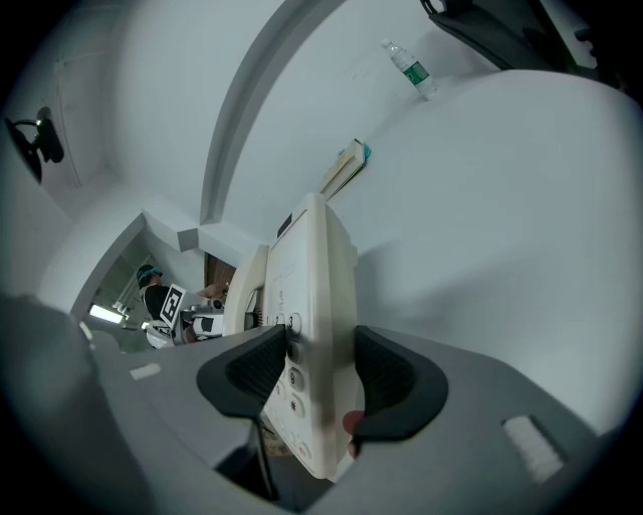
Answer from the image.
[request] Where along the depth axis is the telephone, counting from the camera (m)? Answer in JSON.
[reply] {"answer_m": 0.085}
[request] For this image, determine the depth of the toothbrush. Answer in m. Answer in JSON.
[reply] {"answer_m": null}
